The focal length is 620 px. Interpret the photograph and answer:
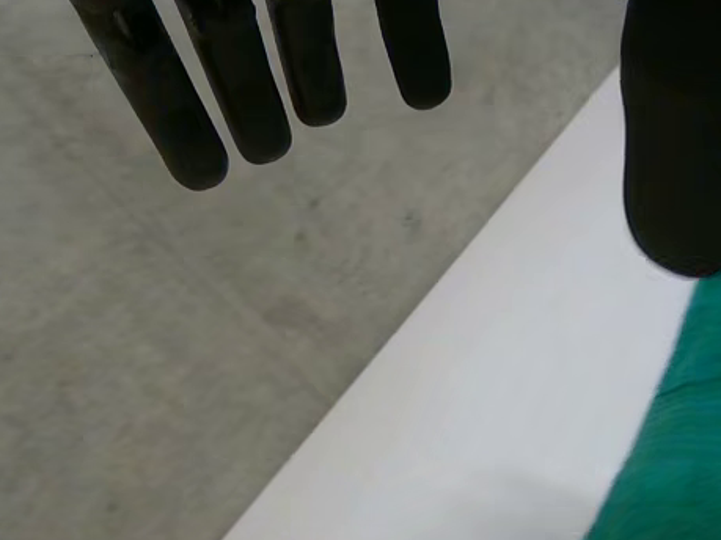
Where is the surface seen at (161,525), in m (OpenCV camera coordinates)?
(-0.185, 0.238, 0.598)

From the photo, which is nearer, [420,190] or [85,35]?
[85,35]

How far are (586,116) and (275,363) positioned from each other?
506mm

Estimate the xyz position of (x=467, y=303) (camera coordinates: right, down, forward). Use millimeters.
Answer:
(105, 33, 601)

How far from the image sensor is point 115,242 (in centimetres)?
60.2

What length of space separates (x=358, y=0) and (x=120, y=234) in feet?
1.270

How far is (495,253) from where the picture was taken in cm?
65.4

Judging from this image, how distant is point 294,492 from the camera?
1.869ft

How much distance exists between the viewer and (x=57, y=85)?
59.4 centimetres

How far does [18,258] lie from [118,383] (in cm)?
14.5

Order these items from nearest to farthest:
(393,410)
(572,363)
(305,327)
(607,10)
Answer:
1. (572,363)
2. (393,410)
3. (305,327)
4. (607,10)

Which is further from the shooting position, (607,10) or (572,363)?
(607,10)

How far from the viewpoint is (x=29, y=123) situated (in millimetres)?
582

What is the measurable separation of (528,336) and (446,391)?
81 mm

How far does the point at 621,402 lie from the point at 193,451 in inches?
16.80

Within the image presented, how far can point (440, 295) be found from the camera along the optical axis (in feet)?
2.244

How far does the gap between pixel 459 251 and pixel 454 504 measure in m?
0.411

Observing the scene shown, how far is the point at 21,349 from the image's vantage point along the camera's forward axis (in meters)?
0.566

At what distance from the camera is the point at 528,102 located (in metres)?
0.809

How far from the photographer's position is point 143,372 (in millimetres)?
603

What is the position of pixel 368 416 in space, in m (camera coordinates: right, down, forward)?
(0.008, 0.135, 0.576)

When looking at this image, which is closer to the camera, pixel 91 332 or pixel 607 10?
pixel 91 332

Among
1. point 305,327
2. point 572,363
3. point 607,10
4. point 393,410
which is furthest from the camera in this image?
point 607,10
